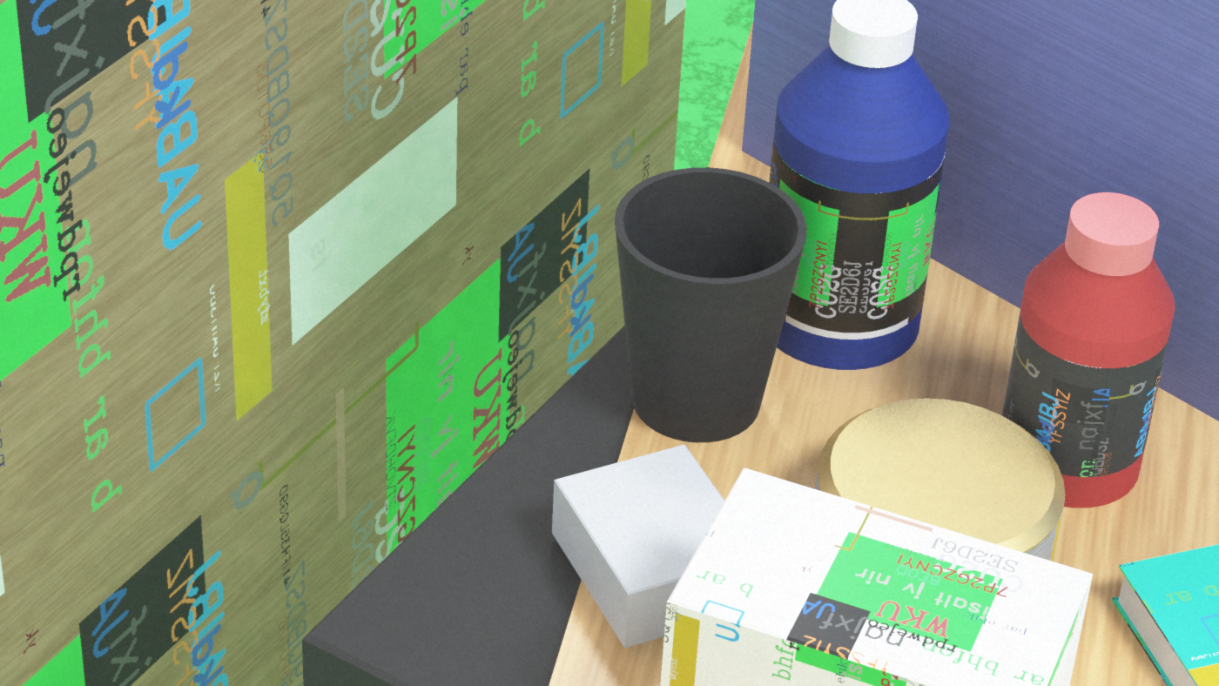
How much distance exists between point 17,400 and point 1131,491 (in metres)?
0.560

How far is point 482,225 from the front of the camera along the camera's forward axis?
1707mm

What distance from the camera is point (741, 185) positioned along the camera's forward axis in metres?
1.044

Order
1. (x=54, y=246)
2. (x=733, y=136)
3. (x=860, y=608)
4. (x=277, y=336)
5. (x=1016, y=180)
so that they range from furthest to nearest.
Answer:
(x=277, y=336) > (x=54, y=246) > (x=733, y=136) > (x=1016, y=180) > (x=860, y=608)

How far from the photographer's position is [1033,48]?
105.7 cm

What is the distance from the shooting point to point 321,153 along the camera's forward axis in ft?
4.966

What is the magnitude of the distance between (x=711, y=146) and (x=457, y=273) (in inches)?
31.29

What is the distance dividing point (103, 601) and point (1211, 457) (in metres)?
0.652

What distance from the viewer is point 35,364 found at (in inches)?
53.48

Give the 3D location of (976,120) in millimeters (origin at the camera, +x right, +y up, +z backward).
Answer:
(138, 84, -1094)

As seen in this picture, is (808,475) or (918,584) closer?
(918,584)

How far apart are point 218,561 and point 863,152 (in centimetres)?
65.9

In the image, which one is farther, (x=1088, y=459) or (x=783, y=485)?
(x=1088, y=459)

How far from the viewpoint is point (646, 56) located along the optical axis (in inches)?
71.44

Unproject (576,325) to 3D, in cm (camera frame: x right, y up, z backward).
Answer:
(-2.1, 1.2, -187.7)

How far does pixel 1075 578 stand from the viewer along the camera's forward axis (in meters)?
0.898

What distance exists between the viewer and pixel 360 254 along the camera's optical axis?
1590 millimetres
